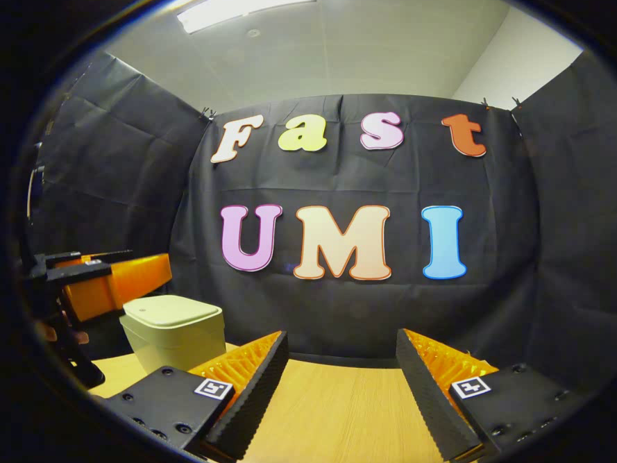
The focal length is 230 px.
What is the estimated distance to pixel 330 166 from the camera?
0.922m

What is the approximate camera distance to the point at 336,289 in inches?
32.03

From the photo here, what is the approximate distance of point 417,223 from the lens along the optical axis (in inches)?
30.71

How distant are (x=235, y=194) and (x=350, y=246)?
1.926ft

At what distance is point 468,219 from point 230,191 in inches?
40.62

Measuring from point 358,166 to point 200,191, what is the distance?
788 millimetres

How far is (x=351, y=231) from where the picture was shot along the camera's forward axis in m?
0.837

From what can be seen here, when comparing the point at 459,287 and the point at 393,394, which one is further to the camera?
the point at 459,287

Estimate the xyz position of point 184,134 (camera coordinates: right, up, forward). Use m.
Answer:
(-0.737, 0.651, 1.081)

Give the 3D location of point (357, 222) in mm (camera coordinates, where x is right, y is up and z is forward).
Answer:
(183, 41, 838)

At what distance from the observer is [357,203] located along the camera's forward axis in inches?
33.64

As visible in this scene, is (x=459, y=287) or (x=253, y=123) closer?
(x=459, y=287)

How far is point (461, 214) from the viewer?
73.8cm

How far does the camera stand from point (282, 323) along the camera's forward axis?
0.849 m

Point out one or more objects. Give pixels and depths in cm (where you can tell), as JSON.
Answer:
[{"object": "desktop", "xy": [330, 423]}, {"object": "bin", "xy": [174, 332], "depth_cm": 33.5}]

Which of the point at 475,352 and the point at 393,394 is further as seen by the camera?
the point at 475,352

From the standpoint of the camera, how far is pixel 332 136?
95.5 centimetres

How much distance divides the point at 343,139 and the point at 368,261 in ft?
1.998
